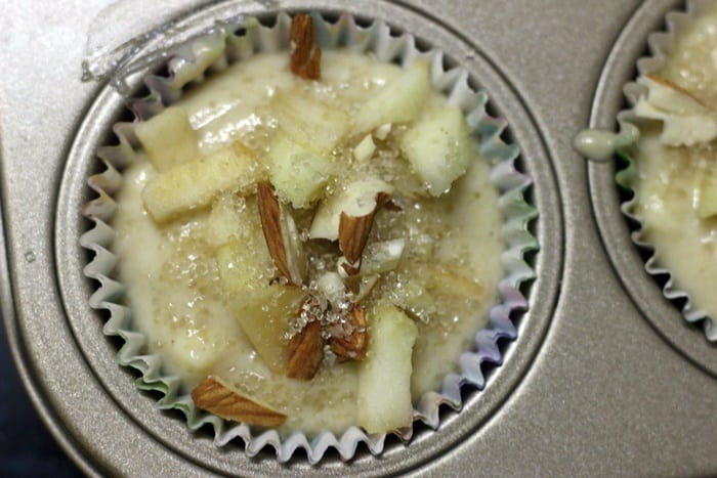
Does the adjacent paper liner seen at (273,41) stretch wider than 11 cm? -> no
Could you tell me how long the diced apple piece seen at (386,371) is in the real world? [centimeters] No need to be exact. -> 2 cm
